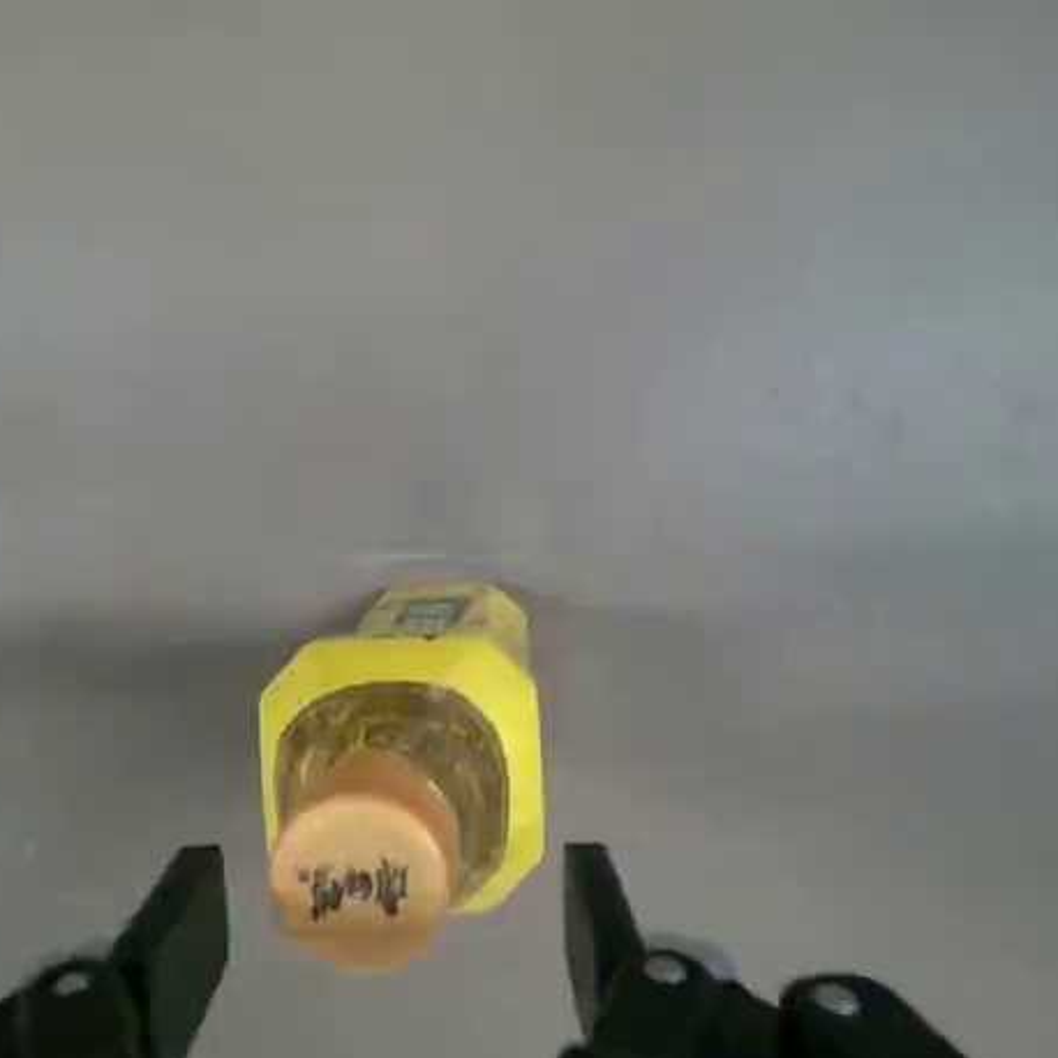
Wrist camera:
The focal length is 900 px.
open gripper how much for the small orange-brown cap at (366, 855) in inches? No need to be exact.
1 in
